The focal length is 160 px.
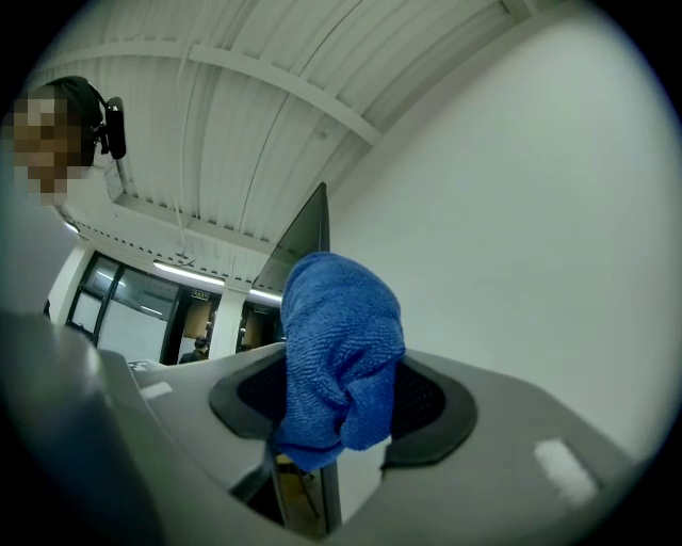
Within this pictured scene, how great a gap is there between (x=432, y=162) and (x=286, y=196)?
1.360 metres

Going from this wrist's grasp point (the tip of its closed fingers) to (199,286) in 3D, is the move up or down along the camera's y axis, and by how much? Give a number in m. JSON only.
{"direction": "down", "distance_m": 0.278}

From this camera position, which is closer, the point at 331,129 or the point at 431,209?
the point at 431,209

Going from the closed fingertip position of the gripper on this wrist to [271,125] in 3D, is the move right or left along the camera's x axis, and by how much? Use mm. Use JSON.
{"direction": "left", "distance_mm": 520}

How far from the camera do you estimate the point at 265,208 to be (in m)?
1.594

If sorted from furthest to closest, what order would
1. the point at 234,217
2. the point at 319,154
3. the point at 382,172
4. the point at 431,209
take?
the point at 234,217 > the point at 319,154 > the point at 382,172 > the point at 431,209

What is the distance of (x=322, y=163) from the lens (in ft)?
4.027

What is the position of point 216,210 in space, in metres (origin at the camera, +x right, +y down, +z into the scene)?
(-1.440, -0.683, 1.522)

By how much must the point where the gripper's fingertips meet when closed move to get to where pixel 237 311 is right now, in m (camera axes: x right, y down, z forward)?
(-2.077, 0.778, 2.717)

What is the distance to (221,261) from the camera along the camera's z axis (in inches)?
95.23

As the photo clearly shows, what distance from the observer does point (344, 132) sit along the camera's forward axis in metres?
1.010

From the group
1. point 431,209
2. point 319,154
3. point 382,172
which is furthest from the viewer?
point 319,154

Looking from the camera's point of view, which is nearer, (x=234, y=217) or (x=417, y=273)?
(x=417, y=273)

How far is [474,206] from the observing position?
399 mm

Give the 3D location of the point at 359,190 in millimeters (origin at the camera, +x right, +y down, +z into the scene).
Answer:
(116, -531, 1010)

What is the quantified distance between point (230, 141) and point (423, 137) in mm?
1395

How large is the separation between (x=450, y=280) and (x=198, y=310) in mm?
4115

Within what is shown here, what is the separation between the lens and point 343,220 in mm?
1090

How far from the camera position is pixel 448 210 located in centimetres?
47.8

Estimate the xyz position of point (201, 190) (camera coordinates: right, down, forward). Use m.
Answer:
(-1.458, -0.828, 1.263)

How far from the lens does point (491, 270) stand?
0.336 meters

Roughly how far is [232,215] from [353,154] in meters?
1.477

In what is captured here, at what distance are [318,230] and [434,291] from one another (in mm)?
441

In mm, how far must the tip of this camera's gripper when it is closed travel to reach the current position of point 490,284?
454

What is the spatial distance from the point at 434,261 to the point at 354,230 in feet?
1.814

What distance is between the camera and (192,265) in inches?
95.35

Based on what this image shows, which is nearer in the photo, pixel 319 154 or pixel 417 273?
pixel 417 273
